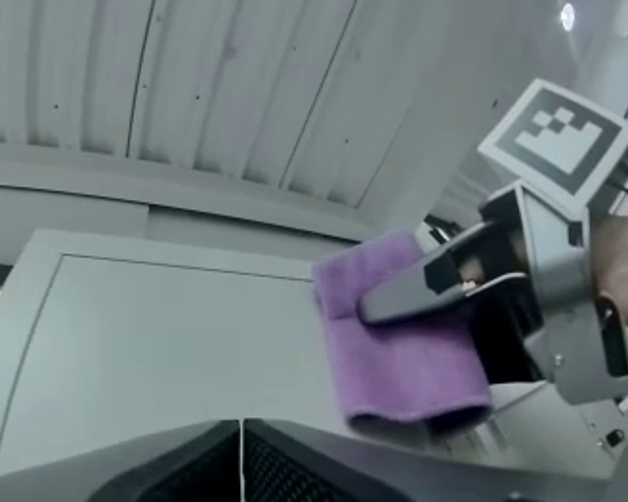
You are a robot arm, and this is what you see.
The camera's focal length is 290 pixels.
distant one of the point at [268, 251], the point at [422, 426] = point at [268, 251]
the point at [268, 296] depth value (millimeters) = 222
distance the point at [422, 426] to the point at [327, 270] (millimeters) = 134
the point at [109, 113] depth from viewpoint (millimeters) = 902
